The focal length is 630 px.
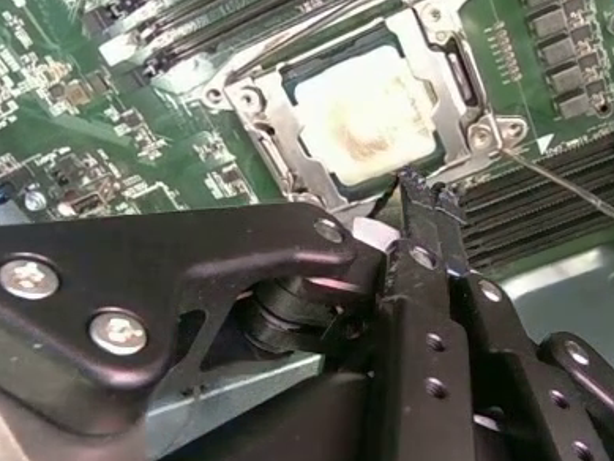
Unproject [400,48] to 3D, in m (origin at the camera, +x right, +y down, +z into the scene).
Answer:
(0.031, -0.061, 0.209)

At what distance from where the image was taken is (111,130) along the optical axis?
24.0 centimetres

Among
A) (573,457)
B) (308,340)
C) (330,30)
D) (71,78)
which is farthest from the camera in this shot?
(71,78)

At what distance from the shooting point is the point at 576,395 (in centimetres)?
9.1

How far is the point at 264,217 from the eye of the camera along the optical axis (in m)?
0.107

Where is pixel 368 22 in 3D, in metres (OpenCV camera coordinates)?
(0.021, -0.069, 0.208)

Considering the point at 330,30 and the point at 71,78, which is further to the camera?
the point at 71,78

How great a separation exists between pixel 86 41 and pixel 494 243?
0.167m

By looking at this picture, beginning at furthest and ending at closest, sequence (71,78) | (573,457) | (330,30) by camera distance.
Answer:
(71,78), (330,30), (573,457)

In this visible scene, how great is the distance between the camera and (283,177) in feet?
0.775

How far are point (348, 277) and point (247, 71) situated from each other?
128mm

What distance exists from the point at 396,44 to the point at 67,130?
0.411ft

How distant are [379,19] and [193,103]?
7.3 centimetres

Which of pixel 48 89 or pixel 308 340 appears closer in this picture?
pixel 308 340

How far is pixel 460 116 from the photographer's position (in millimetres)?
216

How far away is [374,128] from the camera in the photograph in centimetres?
22.1

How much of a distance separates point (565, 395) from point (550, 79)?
0.152 m

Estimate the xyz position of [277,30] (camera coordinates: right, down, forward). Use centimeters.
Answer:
(-0.9, -6.7, 21.3)

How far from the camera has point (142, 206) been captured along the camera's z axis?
0.256 metres

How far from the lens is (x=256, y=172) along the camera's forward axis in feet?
0.798

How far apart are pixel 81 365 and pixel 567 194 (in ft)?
0.686

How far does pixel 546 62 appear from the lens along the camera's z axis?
0.206m

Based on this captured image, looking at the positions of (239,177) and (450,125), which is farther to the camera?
(239,177)
